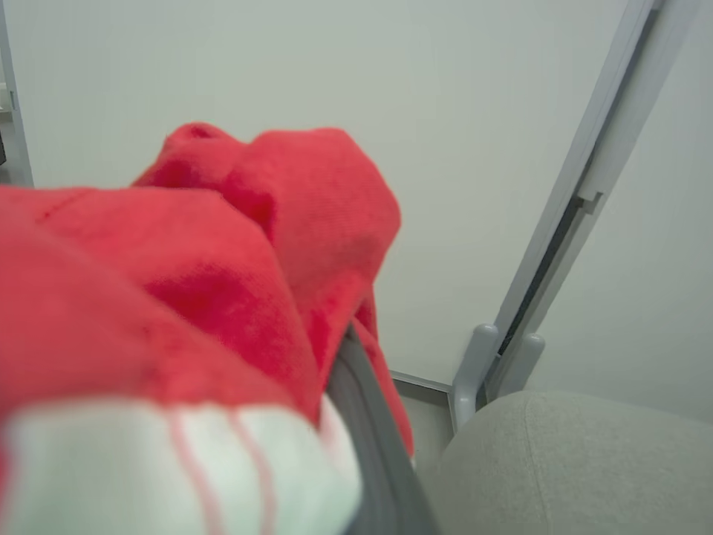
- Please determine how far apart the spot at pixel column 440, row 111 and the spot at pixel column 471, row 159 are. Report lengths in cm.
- About 8.6 cm
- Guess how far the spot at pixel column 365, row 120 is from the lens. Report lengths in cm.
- About 56.0 cm
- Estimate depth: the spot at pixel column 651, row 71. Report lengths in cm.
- About 49.6 cm
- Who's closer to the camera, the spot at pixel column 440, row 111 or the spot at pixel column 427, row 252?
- The spot at pixel column 440, row 111
